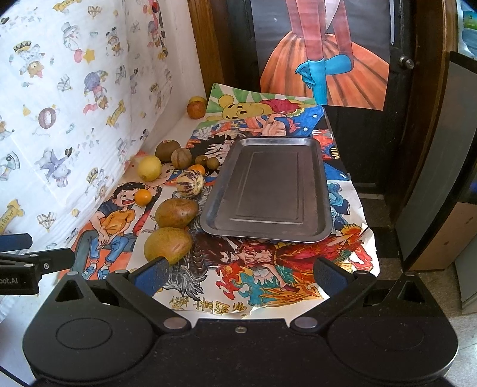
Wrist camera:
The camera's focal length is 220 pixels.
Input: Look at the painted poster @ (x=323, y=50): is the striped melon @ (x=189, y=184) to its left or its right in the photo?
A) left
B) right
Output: A
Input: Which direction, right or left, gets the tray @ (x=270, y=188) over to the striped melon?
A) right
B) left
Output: B
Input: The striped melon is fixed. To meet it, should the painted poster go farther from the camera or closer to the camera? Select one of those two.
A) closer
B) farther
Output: A
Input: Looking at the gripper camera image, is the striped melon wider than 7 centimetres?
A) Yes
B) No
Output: B
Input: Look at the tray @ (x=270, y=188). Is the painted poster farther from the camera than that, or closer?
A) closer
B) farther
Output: B
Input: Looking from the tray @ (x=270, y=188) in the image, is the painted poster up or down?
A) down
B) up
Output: B
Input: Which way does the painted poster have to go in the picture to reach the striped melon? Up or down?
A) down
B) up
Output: A
